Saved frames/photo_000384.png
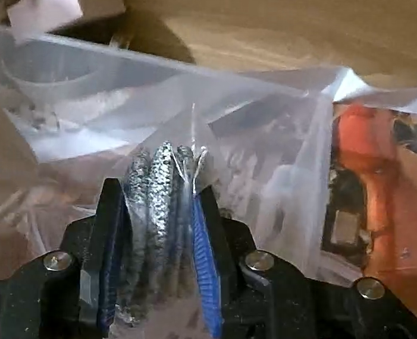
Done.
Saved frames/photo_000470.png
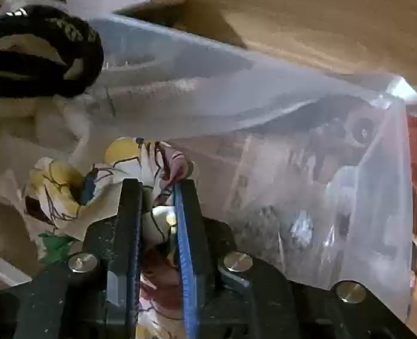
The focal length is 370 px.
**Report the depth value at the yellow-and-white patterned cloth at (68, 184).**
0.137m

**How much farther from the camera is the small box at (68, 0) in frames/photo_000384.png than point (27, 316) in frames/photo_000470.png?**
0.165m

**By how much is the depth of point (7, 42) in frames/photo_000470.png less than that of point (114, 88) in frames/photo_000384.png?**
0.098m

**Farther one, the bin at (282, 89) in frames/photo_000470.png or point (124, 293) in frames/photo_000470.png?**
The bin at (282, 89) in frames/photo_000470.png

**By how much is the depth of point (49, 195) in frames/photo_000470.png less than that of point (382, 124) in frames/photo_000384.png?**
0.167m

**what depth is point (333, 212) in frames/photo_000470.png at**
0.215m

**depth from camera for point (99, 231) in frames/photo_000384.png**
0.087m

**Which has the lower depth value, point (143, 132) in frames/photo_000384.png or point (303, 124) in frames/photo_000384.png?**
Point (303, 124) in frames/photo_000384.png

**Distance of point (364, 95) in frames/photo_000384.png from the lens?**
0.288m

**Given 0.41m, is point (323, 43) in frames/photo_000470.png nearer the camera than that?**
Yes

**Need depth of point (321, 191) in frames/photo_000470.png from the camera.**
0.232m

